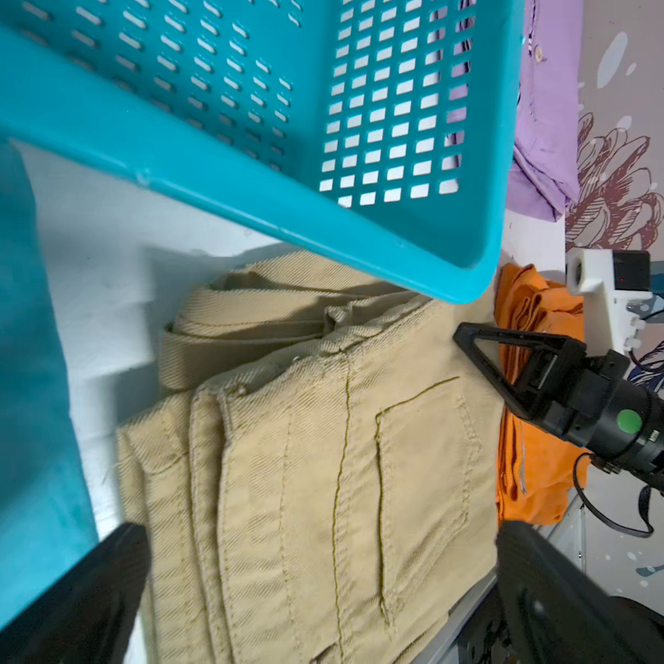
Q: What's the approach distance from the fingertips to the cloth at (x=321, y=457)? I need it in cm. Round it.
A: Ignoring sideways offset, the cloth at (x=321, y=457) is ahead of the fingertips along the gripper's axis by 9 cm.
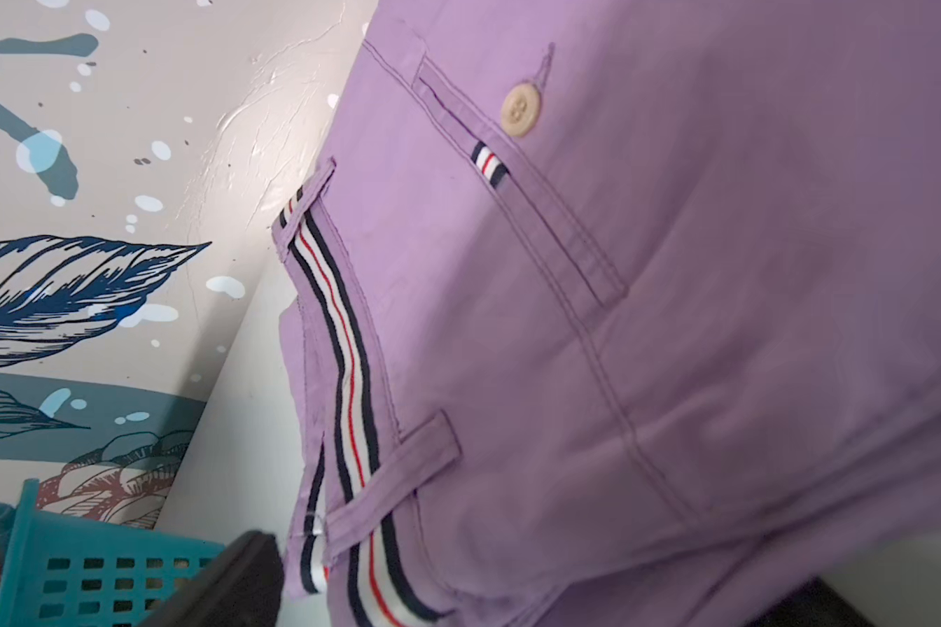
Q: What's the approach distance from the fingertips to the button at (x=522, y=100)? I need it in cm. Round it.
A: Ignoring sideways offset, the button at (x=522, y=100) is ahead of the fingertips along the gripper's axis by 9 cm.
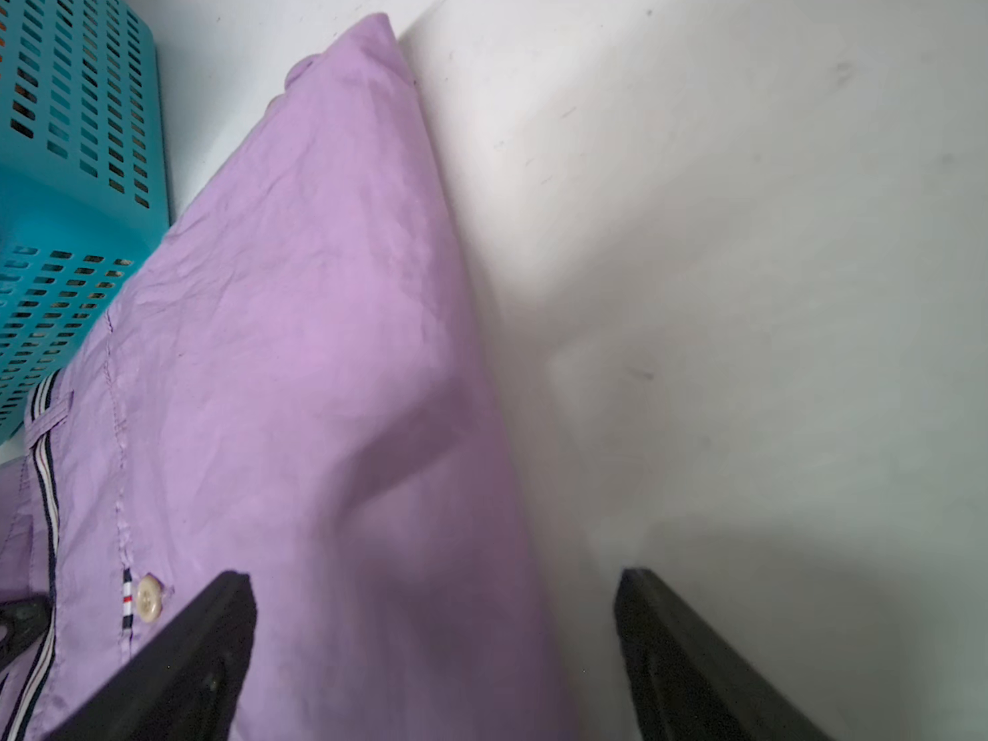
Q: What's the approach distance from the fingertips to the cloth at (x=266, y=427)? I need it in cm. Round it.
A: Ignoring sideways offset, the cloth at (x=266, y=427) is ahead of the fingertips along the gripper's axis by 5 cm.
